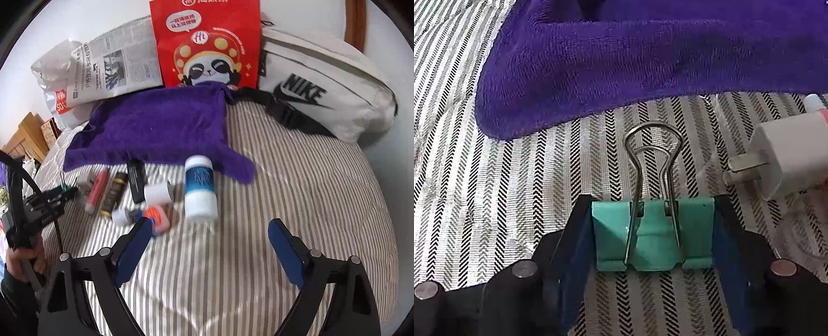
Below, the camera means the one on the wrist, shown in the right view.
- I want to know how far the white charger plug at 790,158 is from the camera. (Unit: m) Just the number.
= 0.108
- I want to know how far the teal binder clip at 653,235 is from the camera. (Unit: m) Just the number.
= 0.113
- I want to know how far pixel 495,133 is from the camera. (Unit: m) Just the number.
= 0.148
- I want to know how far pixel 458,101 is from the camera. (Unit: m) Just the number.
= 0.170
